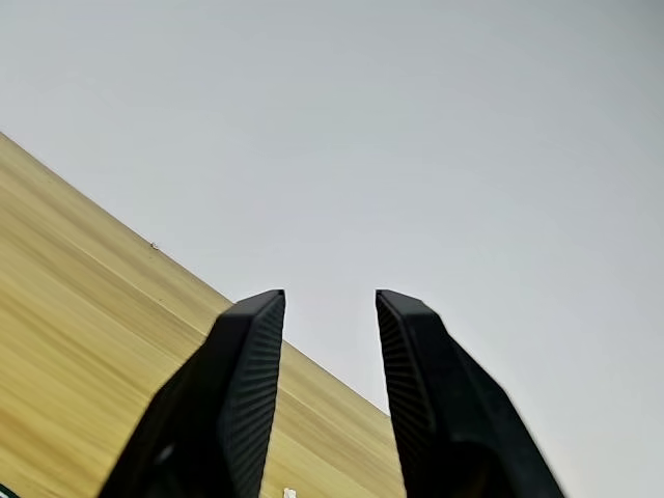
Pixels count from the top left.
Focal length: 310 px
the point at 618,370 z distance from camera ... 74.7 centimeters
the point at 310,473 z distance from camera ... 39.7 centimeters
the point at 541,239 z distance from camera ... 70.5 centimeters
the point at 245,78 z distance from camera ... 64.7 centimeters
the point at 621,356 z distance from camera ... 74.3 centimeters
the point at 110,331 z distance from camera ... 38.6 centimeters
